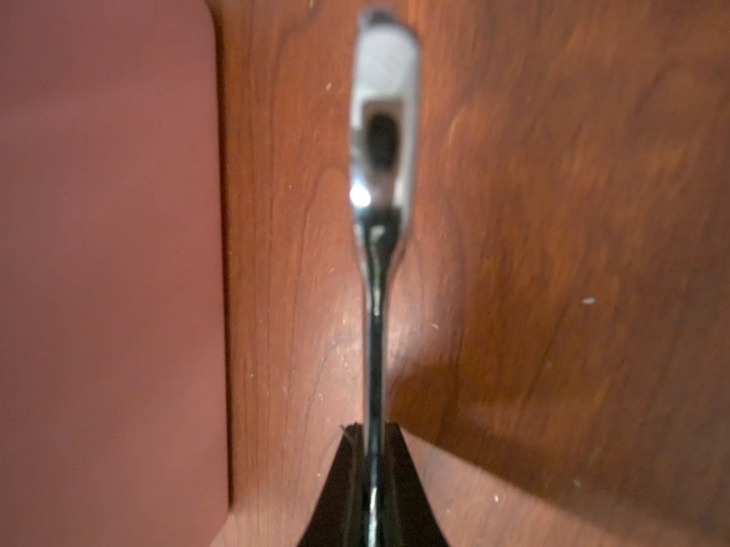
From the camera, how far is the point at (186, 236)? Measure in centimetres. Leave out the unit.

10.2

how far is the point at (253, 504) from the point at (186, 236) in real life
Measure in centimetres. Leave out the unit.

12.2

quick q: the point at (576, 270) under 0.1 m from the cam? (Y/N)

Y

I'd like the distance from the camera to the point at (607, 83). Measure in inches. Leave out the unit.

2.4

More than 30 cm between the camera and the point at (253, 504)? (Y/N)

N

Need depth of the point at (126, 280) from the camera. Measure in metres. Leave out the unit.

0.087

